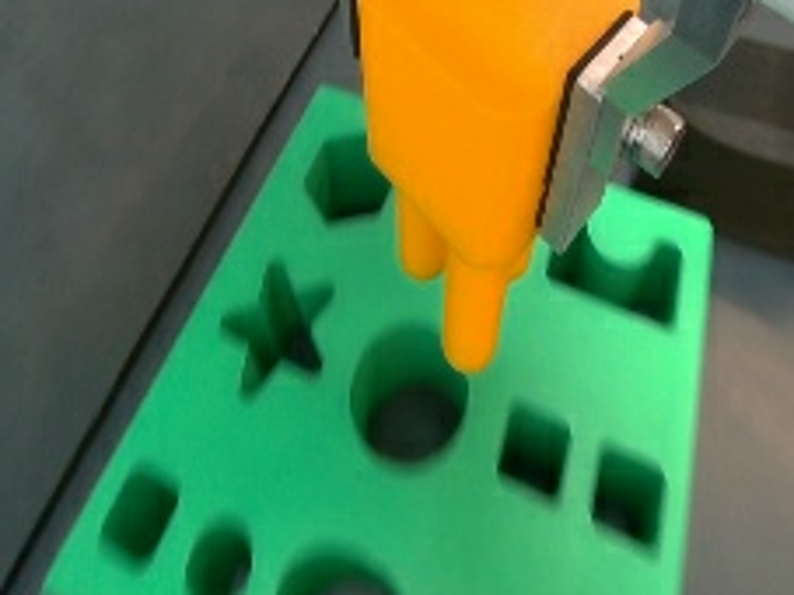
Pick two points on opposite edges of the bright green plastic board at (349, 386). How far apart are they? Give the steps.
Physical size ~ 23.6 cm
Opposite edges: (163, 370), (693, 416)
Size in pixels = sqrt((693 - 163)**2 + (416 - 370)**2) = 532 px
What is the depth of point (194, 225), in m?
0.340
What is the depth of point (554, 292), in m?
0.262
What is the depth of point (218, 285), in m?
0.273
